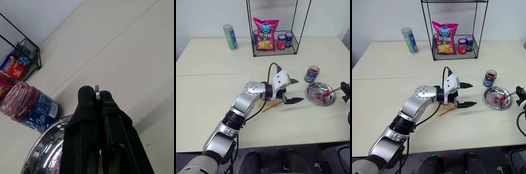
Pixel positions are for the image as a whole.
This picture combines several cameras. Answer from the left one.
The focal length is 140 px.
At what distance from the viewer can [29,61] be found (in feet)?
1.65

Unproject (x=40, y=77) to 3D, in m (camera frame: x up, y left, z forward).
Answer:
(0.028, 0.136, 0.413)

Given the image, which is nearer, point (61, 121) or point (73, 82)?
point (61, 121)

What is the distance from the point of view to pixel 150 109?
0.537 ft

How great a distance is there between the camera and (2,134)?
0.37m

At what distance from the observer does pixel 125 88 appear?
203 millimetres

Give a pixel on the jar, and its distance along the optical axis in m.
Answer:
(30, 107), 0.214 m

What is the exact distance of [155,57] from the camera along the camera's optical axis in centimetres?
20.3

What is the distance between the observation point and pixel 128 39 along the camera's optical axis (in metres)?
0.26

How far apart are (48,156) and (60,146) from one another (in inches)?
0.90

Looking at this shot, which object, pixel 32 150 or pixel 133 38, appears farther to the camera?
pixel 133 38

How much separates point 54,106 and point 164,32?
0.679 ft

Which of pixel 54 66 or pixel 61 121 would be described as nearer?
pixel 61 121

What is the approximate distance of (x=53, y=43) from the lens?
0.51 metres

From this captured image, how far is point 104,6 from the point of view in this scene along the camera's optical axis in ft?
1.40

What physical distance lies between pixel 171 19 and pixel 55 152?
265mm

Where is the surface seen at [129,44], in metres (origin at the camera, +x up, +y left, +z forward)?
(0.074, -0.074, 0.253)

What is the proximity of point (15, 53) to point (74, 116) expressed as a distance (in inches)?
19.32
